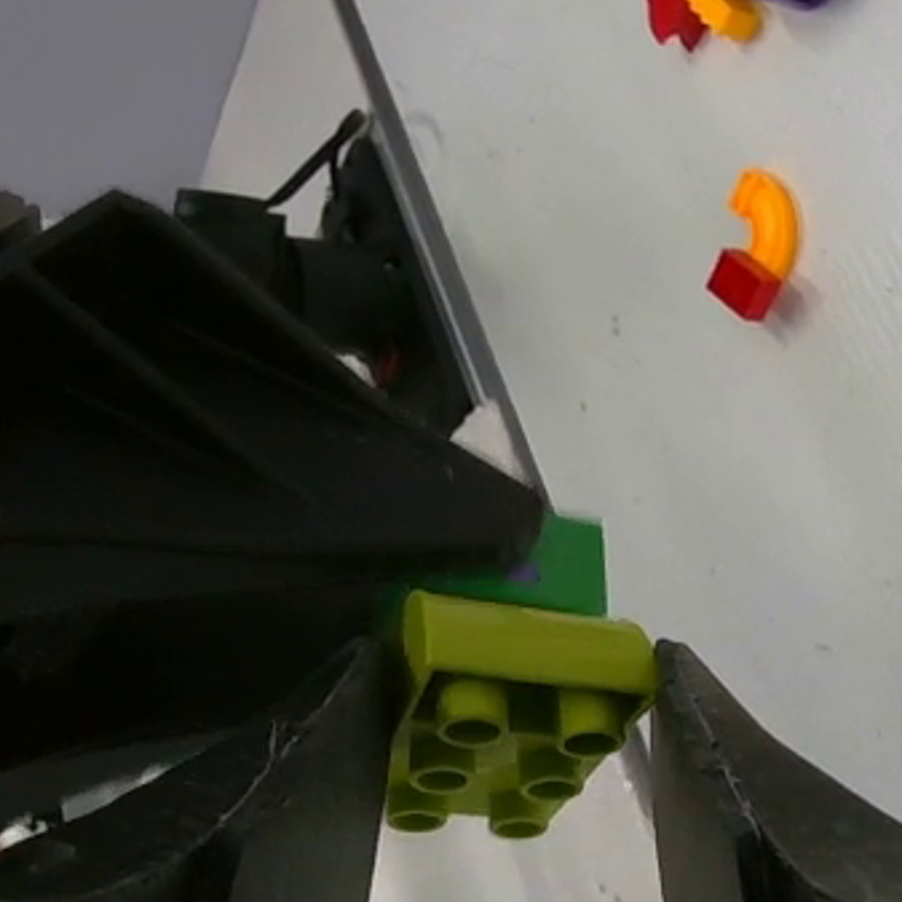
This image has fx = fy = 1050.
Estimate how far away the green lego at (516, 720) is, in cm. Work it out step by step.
Physical size ≈ 2.9 cm
Opposite edges: (405, 711), (626, 729)
Apparent size = √((626 − 405)² + (729 − 711)²) = 222 px
Distance from the camera = focal length × physical size / apparent size = 1050 × 2.9 / 222 = 13.7 cm
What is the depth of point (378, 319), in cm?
56.5
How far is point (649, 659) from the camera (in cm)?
13.9
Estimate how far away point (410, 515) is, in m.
0.149
